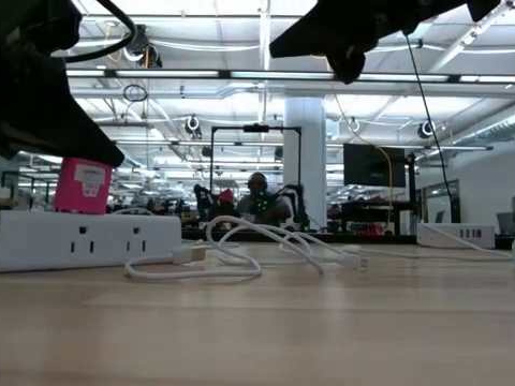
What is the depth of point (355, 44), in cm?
36.5
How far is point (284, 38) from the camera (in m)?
0.342
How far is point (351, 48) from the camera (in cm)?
37.9
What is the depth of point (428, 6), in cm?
32.0
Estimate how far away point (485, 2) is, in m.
0.331
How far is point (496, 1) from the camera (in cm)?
32.0
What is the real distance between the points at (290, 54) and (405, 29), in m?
0.122
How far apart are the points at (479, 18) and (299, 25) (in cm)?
18.1
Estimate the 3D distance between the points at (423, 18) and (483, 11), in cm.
5.8
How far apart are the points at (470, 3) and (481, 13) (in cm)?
1.7
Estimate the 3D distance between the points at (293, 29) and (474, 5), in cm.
18.2
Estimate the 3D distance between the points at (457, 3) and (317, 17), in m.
0.136
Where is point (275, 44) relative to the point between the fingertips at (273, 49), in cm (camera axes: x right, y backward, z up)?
0.2, 0.5, 0.3
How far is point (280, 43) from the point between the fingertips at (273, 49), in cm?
1.1
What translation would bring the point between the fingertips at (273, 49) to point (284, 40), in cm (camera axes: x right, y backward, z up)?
1.1, 0.9, 0.6
